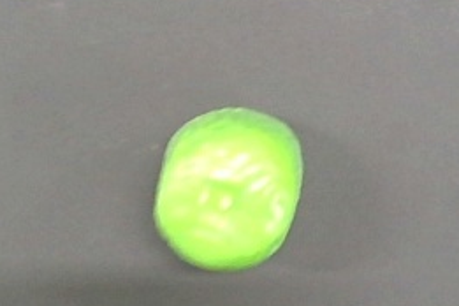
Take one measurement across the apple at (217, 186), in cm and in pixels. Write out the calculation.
Physical span ≈ 6.2 cm
Edge pixels: (159, 172), (297, 206)
Span in pixels = √((297 − 159)² + (206 − 172)²) = 142 px
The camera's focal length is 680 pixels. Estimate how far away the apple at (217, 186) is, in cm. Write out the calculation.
Depth = focal length × physical span / span in pixels = 680 × 6.2 / 142 = 29.7 cm
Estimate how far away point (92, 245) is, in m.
0.360
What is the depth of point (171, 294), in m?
0.363
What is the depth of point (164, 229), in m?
0.297
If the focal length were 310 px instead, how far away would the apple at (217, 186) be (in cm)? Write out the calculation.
Depth = focal length × physical span / span in pixels = 310 × 6.2 / 142 = 13.5 cm
